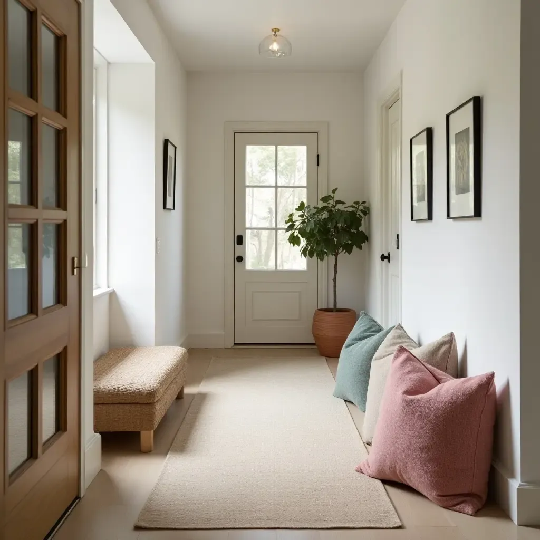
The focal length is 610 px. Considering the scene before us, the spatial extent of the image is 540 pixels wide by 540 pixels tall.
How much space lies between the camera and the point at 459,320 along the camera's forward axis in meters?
2.77

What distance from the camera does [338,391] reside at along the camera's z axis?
3.87 metres

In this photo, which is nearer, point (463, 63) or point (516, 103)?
point (516, 103)

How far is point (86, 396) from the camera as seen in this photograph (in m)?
2.55

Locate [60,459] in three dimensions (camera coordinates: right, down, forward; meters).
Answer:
(-0.76, 0.69, 2.20)

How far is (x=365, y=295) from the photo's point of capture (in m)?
5.59

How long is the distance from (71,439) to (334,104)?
13.7 ft

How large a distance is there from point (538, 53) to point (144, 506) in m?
2.20

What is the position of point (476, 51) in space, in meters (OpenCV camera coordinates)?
(0.87, -0.92, 2.56)

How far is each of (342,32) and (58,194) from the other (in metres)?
2.99

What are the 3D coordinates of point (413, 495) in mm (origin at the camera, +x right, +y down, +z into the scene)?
(573, 904, 2422)

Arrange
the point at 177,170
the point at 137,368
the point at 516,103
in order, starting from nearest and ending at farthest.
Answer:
the point at 516,103, the point at 137,368, the point at 177,170

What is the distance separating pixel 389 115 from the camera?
4.77 meters

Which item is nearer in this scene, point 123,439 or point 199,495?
point 199,495

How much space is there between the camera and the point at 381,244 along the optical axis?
16.0ft

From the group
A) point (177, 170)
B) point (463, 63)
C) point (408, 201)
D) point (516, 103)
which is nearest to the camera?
point (516, 103)

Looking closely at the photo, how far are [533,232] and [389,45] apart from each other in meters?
2.71

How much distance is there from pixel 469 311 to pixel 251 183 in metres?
3.35

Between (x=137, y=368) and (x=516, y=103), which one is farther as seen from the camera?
(x=137, y=368)

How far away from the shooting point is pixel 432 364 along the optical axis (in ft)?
9.11

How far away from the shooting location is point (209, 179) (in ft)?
18.6

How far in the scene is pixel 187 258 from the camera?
568 cm

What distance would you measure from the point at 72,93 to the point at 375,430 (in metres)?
1.91
